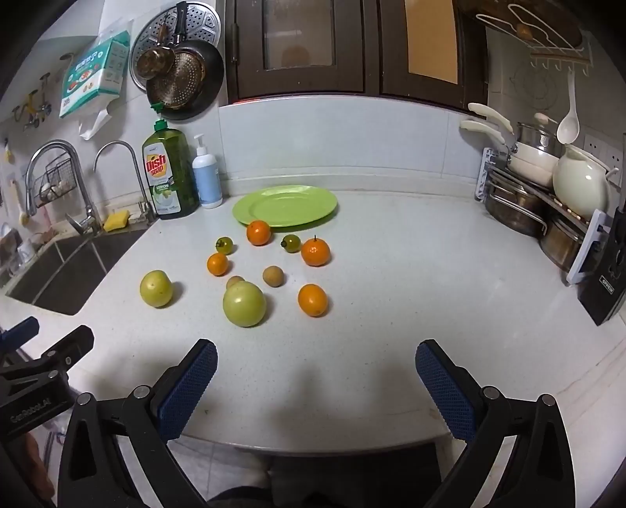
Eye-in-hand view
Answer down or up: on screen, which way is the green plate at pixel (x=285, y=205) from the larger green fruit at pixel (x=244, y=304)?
up
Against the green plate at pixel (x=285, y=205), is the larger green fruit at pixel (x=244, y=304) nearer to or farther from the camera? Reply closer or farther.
closer
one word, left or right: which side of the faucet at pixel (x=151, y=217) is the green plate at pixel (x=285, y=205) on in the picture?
right
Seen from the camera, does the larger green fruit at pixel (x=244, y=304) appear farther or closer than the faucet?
closer
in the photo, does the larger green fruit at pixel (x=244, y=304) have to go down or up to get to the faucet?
up
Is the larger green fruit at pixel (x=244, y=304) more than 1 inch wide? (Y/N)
Y.
